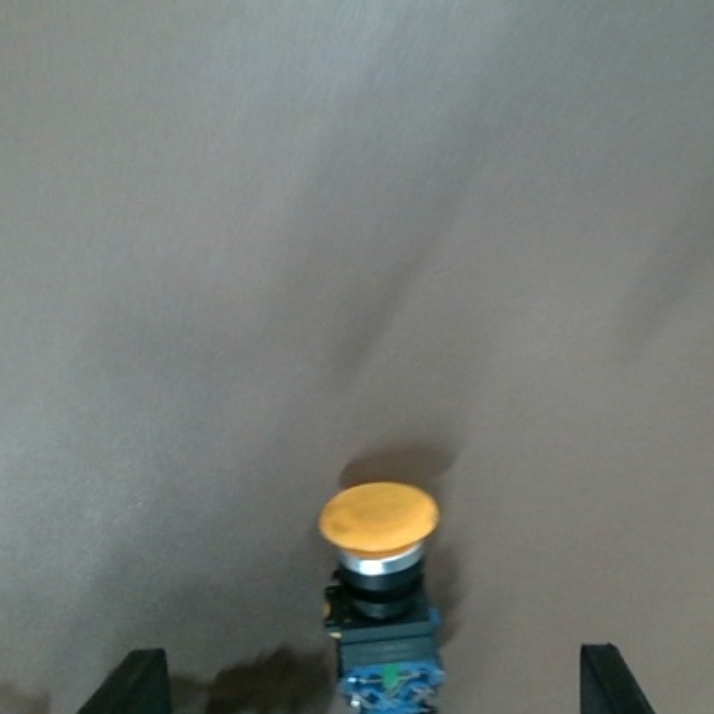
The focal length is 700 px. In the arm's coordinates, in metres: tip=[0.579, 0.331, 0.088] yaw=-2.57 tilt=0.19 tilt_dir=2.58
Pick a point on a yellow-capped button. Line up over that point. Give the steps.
Yellow-capped button: pixel (378, 593)
Going straight down, the gripper lands at: (369, 543)
Gap right in the image ≈ 0.002 m
Gap up in the image ≈ -0.023 m
Image right, in the arm's axes = (cos(yaw), sin(yaw)) = (cos(-2.57), sin(-2.57)) = (-0.841, -0.541)
Image up, in the arm's axes = (-sin(yaw), cos(yaw)) = (0.541, -0.841)
Move = gap right * image right + gap up * image up = 0.002 * (-0.841, -0.541) + (-0.023) * (0.541, -0.841) = (-0.014, 0.018) m
New position = tip + move = (0.579, 0.331) + (-0.014, 0.018) = (0.565, 0.349) m
Length of the move = sqrt((-0.014)^2 + 0.018^2) = 0.023 m
Already lined up (within 0.02 m)? 0.023 >= 0.02, so no
